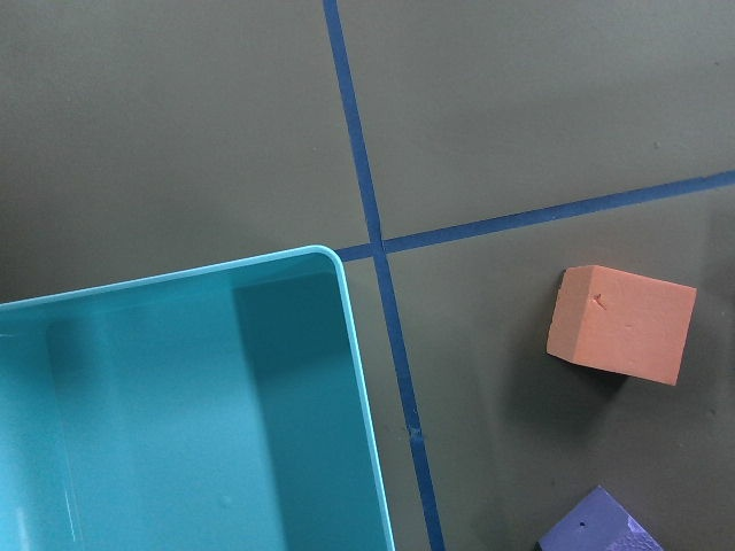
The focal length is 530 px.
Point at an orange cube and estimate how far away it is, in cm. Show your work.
Pixel: (621, 321)
Edges: (610, 370), (631, 274)
Size in the image = √((631 − 610)² + (370 − 274)²) = 98 px
Actual size ≈ 5.9 cm
Distance from the camera = focal length × actual size ÷ size in the image = 530 × 5.9 ÷ 98 = 31.9 cm
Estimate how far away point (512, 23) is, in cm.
38.3
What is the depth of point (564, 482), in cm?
37.8
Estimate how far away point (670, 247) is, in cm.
37.7
